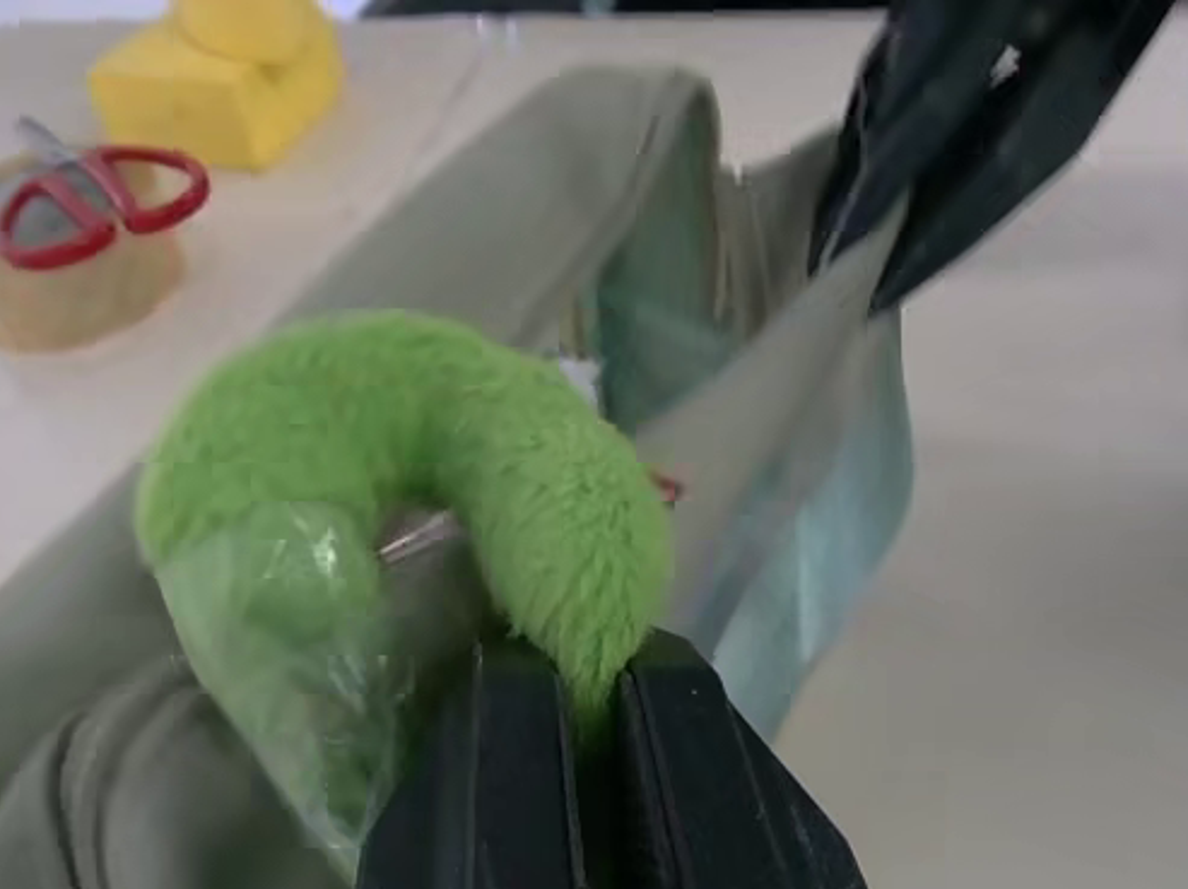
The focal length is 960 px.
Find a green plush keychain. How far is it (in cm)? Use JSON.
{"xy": [355, 420], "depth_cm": 9.2}
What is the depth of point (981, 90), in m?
0.147
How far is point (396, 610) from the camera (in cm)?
9.1
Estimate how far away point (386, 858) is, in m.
0.065
